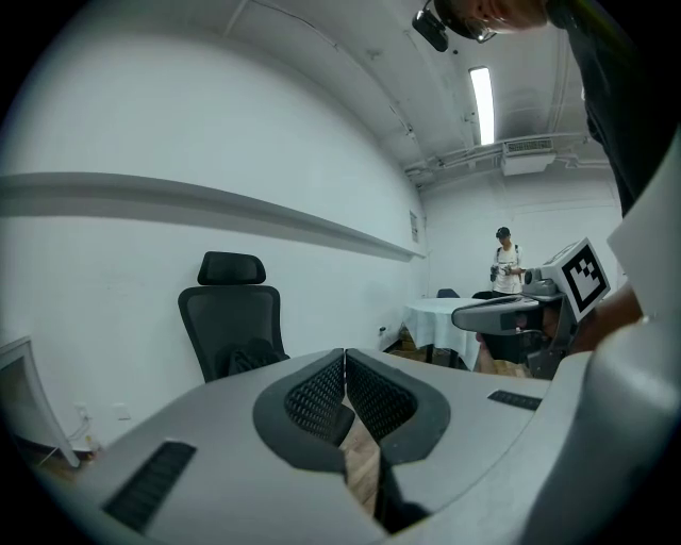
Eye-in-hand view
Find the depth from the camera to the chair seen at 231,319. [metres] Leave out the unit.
0.66

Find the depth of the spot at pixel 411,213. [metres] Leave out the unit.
2.49

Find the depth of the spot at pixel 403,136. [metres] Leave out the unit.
1.81

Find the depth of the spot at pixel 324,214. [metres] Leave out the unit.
1.08

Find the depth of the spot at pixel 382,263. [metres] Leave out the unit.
1.92

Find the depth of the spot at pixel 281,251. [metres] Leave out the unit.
0.99

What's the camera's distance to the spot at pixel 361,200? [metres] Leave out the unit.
1.43

